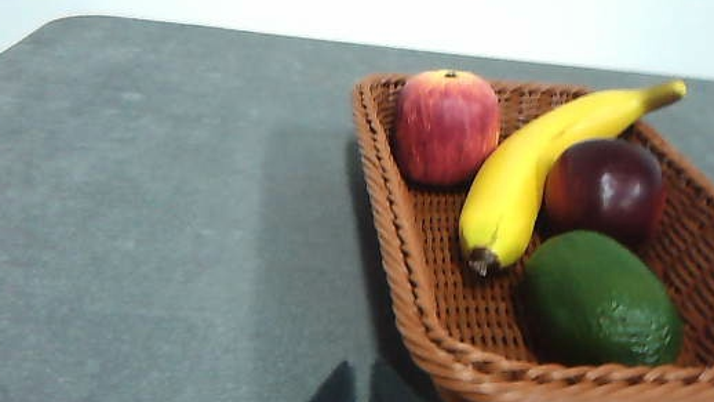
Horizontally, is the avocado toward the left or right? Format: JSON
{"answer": "right"}

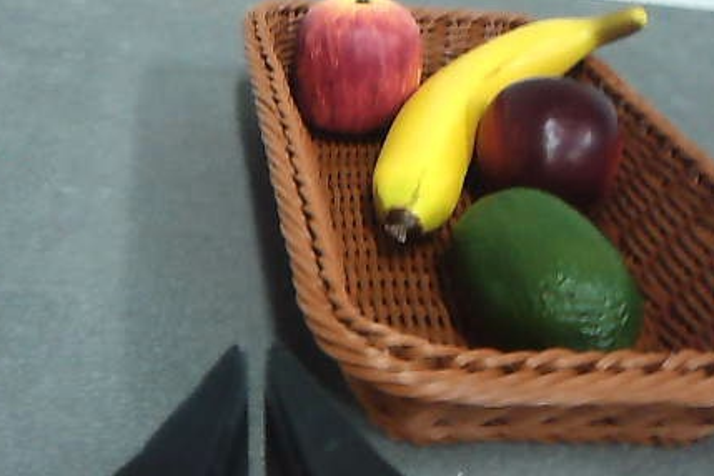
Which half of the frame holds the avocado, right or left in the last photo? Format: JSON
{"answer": "right"}

